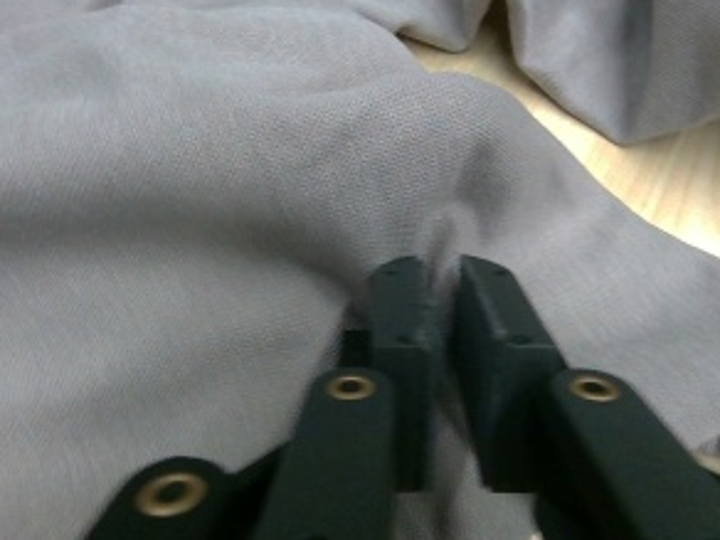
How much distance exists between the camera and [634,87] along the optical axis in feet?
0.462

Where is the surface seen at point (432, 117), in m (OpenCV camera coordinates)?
(0.013, -0.026, 0.091)

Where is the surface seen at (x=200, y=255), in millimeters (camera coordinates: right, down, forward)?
(-27, -3, 93)

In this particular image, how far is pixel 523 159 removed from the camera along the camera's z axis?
97 mm

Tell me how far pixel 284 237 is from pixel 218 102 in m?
0.025

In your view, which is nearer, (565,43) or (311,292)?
(311,292)

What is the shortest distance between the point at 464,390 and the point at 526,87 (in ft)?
0.318

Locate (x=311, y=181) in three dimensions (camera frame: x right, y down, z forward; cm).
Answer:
(-0.8, -1.5, 8.9)

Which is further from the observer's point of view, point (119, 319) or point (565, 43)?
point (565, 43)

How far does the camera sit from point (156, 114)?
0.294ft

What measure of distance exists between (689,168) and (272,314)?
0.375ft

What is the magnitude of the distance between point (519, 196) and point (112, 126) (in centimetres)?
7.1

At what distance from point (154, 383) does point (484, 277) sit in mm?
58

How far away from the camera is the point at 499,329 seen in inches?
2.94

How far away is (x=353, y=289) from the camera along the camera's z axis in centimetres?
9.7

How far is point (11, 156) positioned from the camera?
87mm

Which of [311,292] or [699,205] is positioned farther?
[699,205]

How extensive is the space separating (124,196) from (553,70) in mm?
116

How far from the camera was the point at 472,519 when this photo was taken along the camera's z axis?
0.279 ft

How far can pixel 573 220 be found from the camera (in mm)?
105

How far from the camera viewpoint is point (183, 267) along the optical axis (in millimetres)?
93
